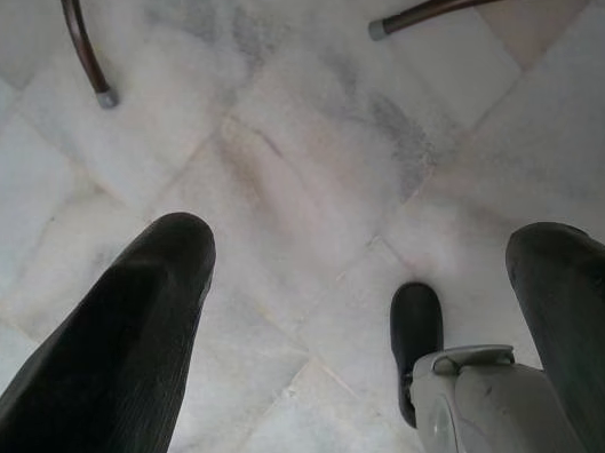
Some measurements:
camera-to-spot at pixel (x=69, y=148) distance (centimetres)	65
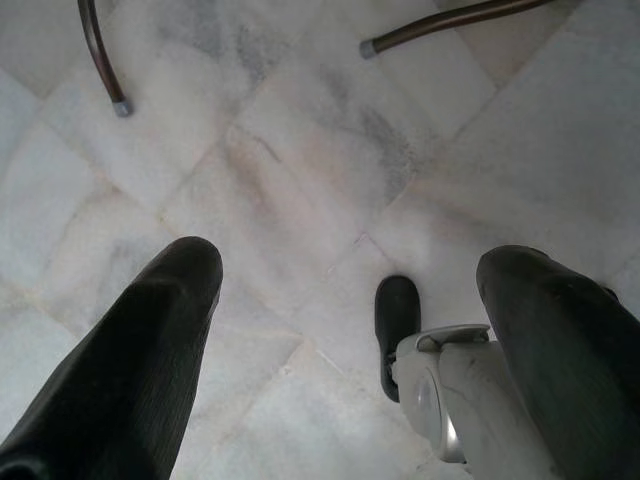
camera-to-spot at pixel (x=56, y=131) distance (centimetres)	62
